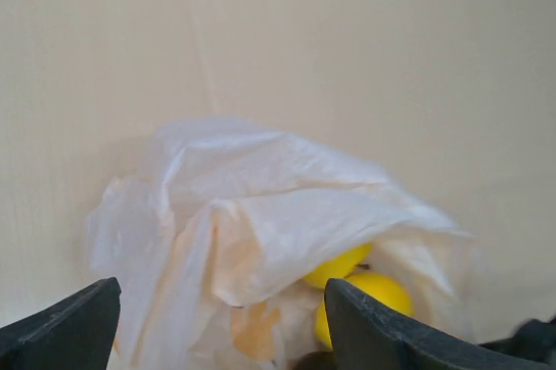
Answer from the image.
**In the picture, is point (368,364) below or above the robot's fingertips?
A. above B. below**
B

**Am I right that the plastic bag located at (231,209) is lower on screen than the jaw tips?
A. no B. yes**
A

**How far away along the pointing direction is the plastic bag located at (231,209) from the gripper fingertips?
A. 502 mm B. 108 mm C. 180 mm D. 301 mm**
B

